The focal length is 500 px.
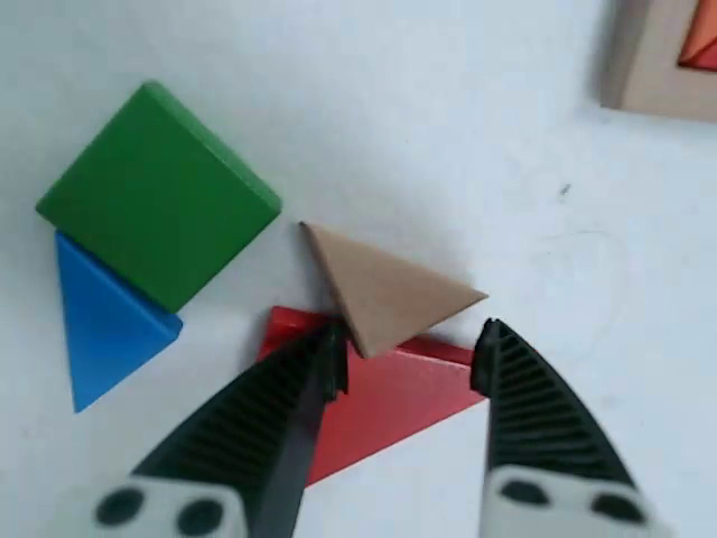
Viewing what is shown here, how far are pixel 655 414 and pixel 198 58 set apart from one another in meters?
0.173

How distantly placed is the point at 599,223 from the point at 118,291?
0.411 feet

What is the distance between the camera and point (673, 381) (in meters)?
0.165

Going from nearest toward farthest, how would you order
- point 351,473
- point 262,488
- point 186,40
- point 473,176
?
point 262,488
point 186,40
point 473,176
point 351,473

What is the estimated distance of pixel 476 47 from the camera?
117mm

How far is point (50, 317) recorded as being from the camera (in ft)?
0.422

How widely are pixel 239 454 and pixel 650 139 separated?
0.123 metres

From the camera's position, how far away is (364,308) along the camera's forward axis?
13.0 cm

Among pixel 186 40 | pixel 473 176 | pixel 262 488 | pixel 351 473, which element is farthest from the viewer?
pixel 351 473

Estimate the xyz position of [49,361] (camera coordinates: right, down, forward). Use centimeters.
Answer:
(-8.5, 2.4, 13.4)

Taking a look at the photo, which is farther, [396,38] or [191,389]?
[191,389]

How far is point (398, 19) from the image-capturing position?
0.368ft

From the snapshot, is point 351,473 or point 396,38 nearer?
point 396,38

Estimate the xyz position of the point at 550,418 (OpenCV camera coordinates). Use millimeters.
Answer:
(33, 28, 94)

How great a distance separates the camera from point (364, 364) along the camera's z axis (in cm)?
14.1

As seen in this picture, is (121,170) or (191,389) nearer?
(121,170)

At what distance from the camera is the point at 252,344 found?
13.9 centimetres

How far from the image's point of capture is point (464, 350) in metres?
0.148

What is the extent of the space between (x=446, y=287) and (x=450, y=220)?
18 millimetres

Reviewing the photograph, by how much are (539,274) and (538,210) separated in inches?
0.75

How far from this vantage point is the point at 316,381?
0.376ft

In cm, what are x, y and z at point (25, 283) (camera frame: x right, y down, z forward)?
(-8.5, 0.3, 12.4)

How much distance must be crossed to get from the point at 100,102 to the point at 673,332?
0.169 metres
